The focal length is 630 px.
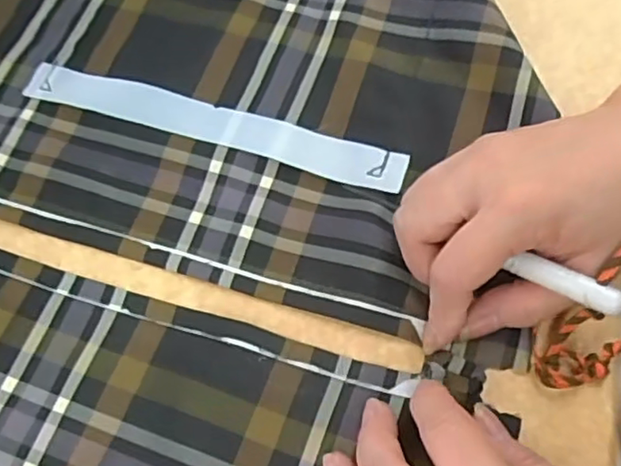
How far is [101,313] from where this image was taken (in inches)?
11.76

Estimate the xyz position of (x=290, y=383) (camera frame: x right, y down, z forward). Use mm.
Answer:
(-9, 66, 279)

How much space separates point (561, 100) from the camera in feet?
1.077

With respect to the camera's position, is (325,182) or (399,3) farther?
(399,3)

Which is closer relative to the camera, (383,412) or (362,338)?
(383,412)

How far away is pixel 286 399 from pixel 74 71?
216mm

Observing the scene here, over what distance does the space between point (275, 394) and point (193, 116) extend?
0.152 m

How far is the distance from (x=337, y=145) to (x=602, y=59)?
151 millimetres

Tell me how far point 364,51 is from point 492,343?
0.173 metres

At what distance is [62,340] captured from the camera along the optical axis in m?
0.295

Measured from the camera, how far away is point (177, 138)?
0.332 m

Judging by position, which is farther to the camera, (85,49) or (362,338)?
(85,49)

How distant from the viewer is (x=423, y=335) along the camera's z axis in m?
0.282

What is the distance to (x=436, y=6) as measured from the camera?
35.1 cm

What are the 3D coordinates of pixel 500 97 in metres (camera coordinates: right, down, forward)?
(0.098, -0.070, 0.325)

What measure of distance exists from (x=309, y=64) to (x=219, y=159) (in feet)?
0.252

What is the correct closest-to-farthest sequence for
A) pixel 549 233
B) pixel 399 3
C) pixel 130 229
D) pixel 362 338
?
pixel 549 233 < pixel 362 338 < pixel 130 229 < pixel 399 3

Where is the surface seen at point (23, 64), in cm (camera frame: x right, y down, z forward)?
(-16.0, -9.4, 35.9)

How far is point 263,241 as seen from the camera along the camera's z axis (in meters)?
0.310

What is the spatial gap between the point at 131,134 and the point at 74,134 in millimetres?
32

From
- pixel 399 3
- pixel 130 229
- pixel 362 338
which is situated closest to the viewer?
pixel 362 338

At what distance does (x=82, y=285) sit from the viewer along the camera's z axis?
30.5 centimetres

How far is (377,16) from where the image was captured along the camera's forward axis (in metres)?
0.360
